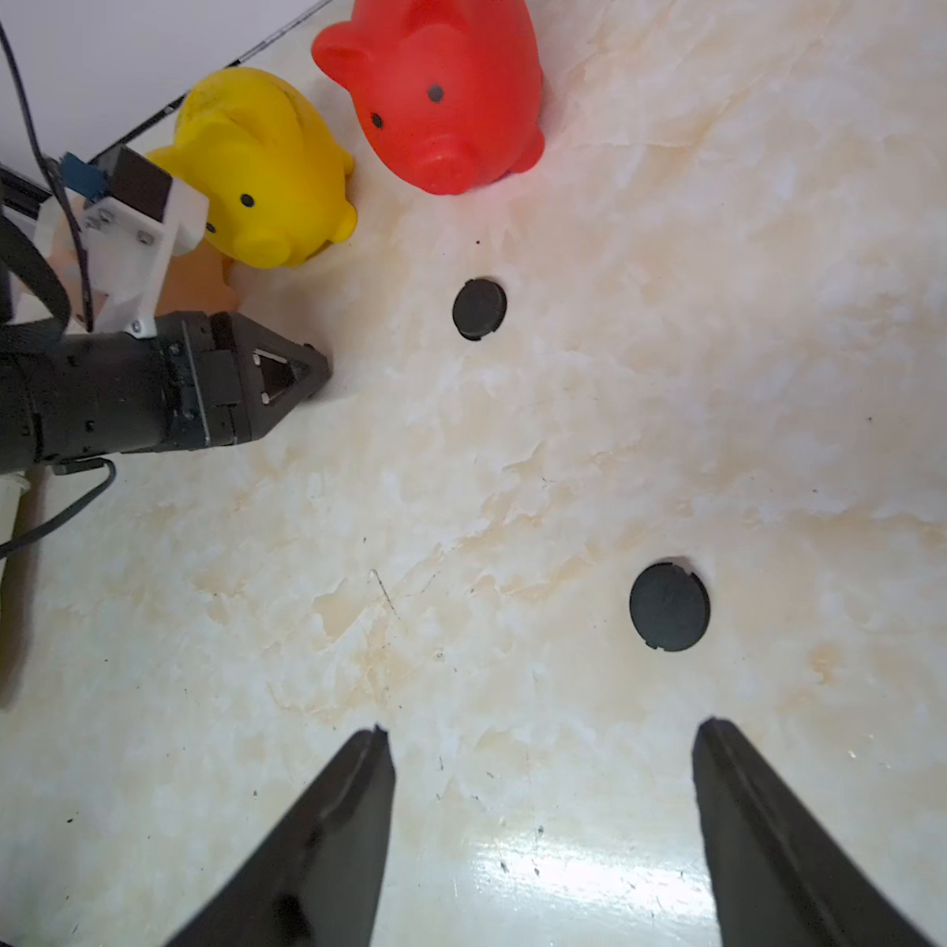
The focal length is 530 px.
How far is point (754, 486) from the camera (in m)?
0.238
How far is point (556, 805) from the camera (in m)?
0.245
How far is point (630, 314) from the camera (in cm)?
28.3
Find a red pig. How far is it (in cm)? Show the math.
Pixel: (449, 99)
Opposite edges: (352, 97), (540, 97)
Size in the image = 540 - 352 = 188 px
Physical size ≈ 10.0 cm
Depth = focal length × physical size / size in the image = 530 × 10.0 / 188 = 28.2 cm
